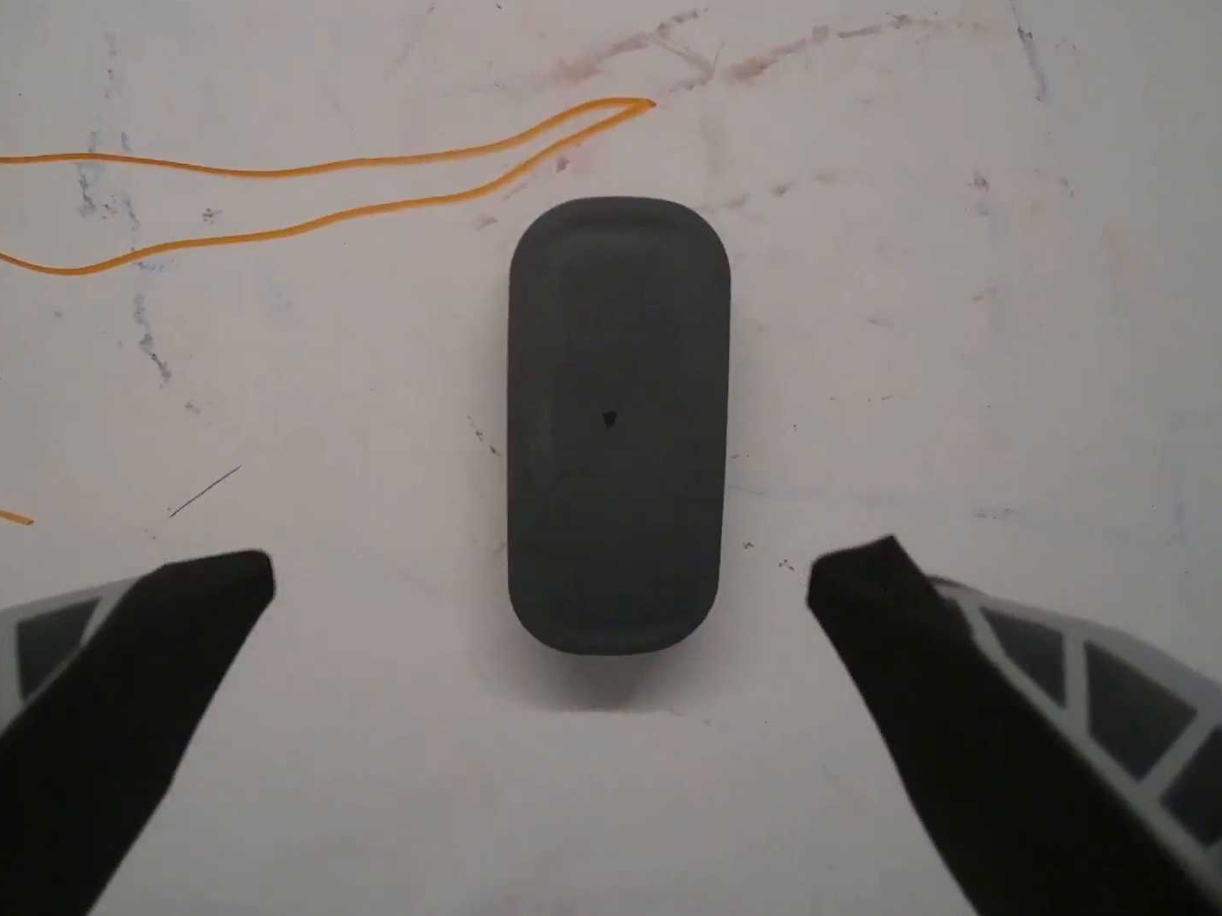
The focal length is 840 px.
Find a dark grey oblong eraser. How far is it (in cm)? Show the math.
Location: (622, 285)
Edges: (611, 655), (622, 197)
Size in pixels = √((622 - 611)² + (655 - 197)²) = 458 px
Physical size ≈ 12.6 cm
Depth = focal length × physical size / size in pixels = 840 × 12.6 / 458 = 23.1 cm
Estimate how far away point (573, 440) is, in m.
0.22
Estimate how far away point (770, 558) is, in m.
0.25
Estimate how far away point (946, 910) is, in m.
0.27
